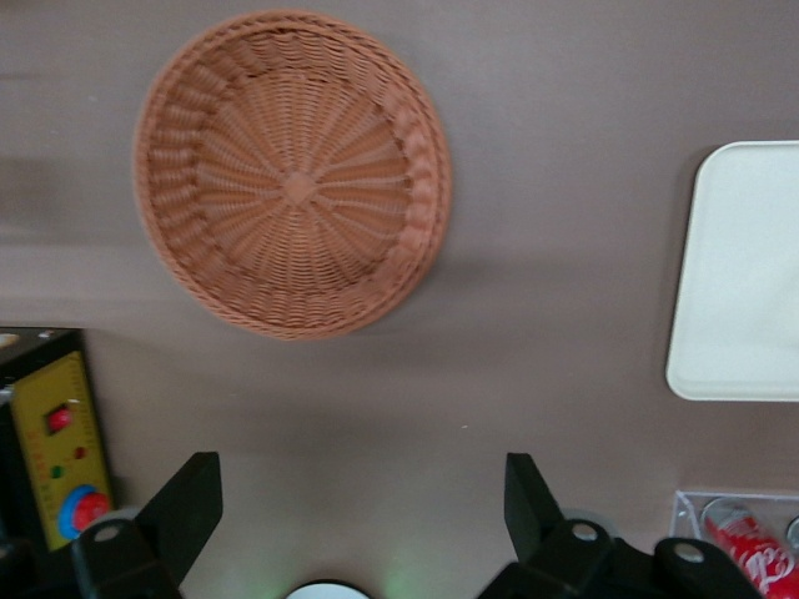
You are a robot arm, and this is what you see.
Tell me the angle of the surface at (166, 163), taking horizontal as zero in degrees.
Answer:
58 deg.
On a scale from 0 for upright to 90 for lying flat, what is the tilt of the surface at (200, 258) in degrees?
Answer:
31 deg.
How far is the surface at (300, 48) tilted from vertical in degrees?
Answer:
35 deg.
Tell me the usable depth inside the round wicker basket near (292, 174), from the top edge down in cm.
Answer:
4.8 cm.
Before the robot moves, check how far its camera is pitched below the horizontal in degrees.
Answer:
73 deg.
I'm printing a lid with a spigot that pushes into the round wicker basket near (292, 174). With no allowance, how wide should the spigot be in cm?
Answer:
27.5 cm.
